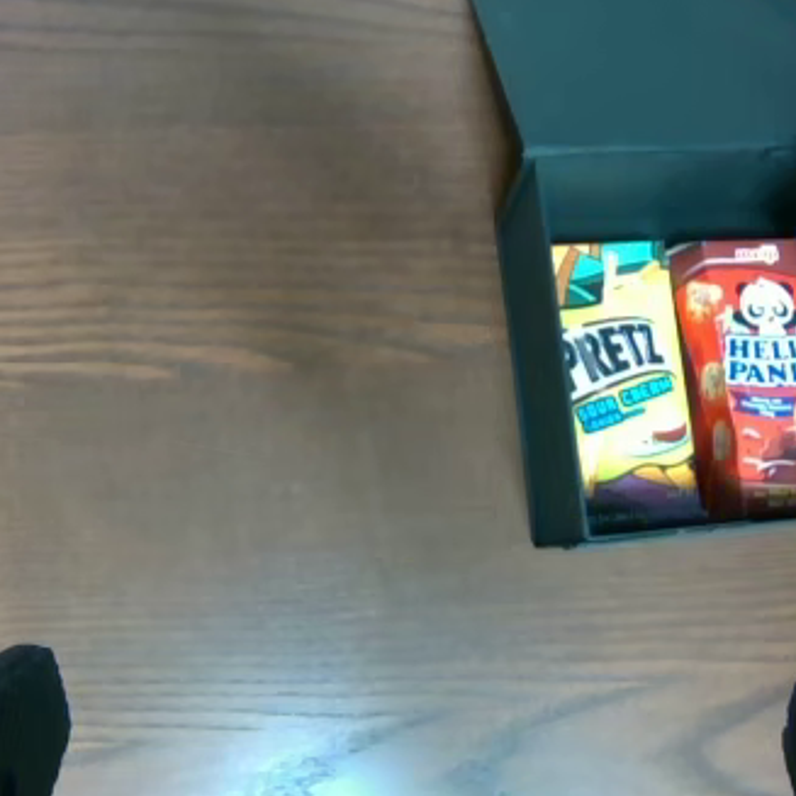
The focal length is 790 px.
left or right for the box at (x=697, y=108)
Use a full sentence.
With the gripper as reference, the box at (x=697, y=108) sits to the right.
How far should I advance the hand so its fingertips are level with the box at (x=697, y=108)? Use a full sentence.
Projected onto the approach axis, the distance from the fingertips to the box at (x=697, y=108) comes to 35.1 cm.
